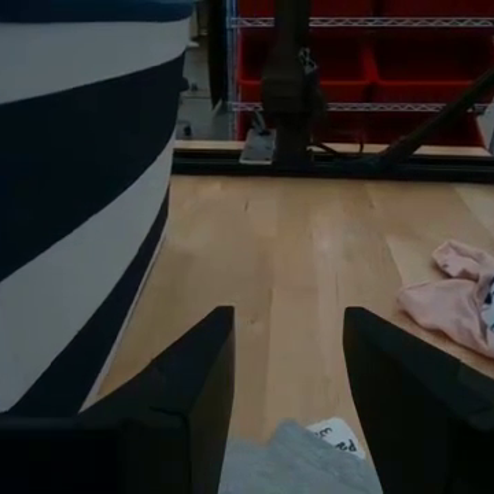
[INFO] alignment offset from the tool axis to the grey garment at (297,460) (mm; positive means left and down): [-17, +160]
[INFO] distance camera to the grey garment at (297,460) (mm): 274
